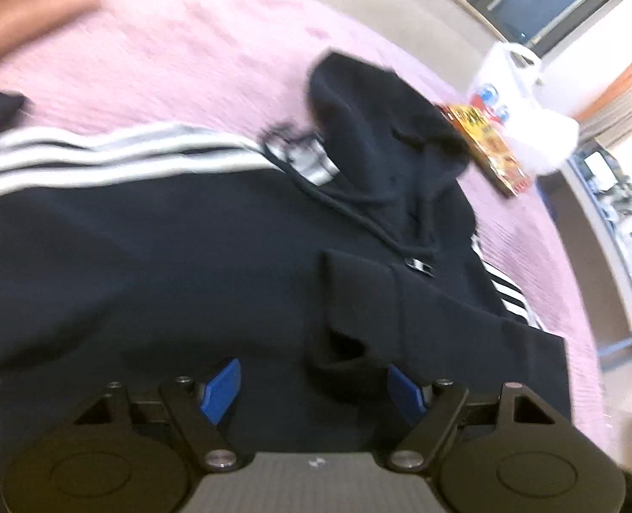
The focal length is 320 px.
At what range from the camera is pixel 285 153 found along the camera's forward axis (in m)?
0.255

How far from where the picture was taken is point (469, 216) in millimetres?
334

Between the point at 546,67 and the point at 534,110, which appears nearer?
the point at 534,110

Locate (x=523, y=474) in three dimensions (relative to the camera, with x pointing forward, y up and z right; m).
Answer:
(0.043, -0.043, 0.042)

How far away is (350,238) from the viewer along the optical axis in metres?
0.237

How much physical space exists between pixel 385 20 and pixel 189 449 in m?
1.756

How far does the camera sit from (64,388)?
10.1cm

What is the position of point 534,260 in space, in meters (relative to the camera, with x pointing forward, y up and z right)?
(0.498, 0.001, 0.406)

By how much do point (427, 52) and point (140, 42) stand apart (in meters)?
1.591

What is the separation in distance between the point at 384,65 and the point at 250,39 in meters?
0.364

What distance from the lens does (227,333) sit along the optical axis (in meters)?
0.156

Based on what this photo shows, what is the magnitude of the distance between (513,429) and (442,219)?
282mm

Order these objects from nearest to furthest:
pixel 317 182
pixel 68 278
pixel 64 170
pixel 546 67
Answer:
pixel 68 278 → pixel 64 170 → pixel 317 182 → pixel 546 67

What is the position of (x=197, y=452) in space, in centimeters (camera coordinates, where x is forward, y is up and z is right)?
(5.6, -4.2, -2.6)

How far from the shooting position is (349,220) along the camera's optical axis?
9.65 inches

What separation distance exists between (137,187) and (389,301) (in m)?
0.173

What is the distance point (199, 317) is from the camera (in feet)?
0.504

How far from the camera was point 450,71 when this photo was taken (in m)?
1.432

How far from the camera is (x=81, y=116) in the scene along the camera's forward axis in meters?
0.180

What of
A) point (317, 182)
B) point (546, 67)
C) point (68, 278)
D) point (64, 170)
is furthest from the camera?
point (546, 67)

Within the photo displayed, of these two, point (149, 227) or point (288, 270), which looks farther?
point (288, 270)

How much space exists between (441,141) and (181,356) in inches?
15.68
